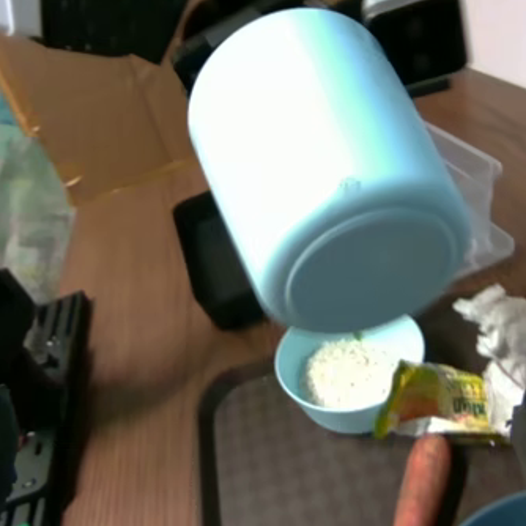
Input: In the wrist-mounted camera's picture, how far above or below the tool's aim does the carrot at (427,470) appear in meters? Leave out the unit. Count down as positive.
Output: 0.204
Input: What is the remaining forward travel for the fingers to reach the bowl at (392,340) in meters? Leave out the unit.
Output: 0.294
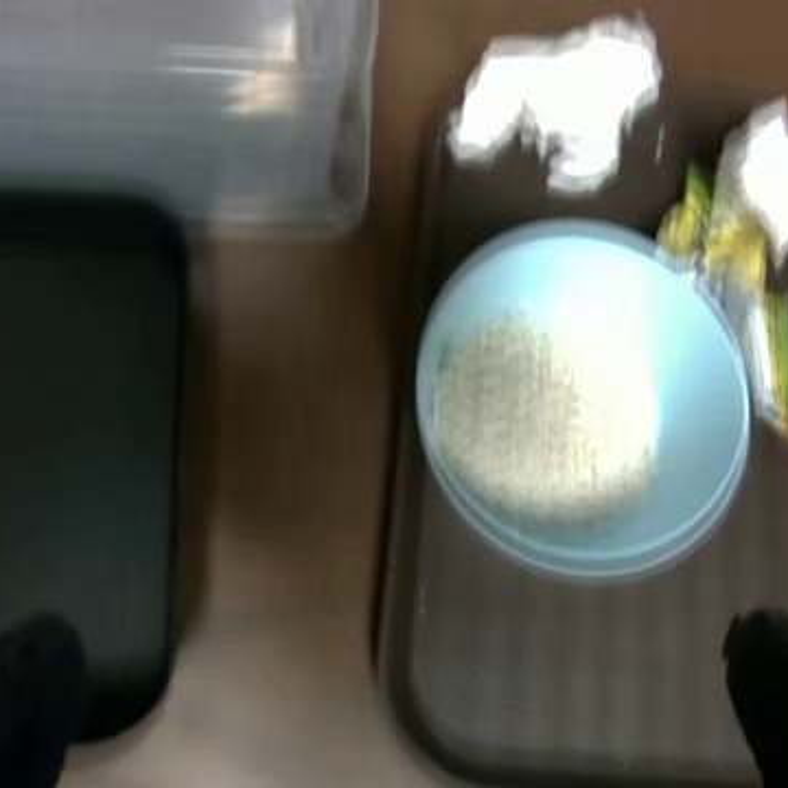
Input: What is the remaining forward travel for the fingers to reach the bowl at (563,270) in meters? Leave out the unit.
Output: 0.193
